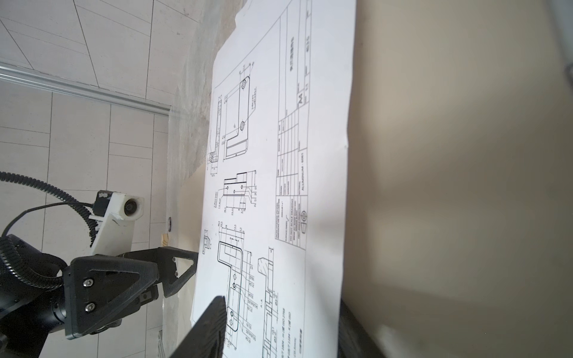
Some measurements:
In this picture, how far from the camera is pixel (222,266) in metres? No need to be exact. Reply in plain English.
Roughly 0.20 m from the viewpoint.
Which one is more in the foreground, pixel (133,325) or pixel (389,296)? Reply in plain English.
It's pixel (389,296).
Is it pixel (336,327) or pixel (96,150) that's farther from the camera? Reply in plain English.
Pixel (96,150) is deeper.
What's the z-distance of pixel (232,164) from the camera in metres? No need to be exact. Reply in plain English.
Maybe 0.19 m.
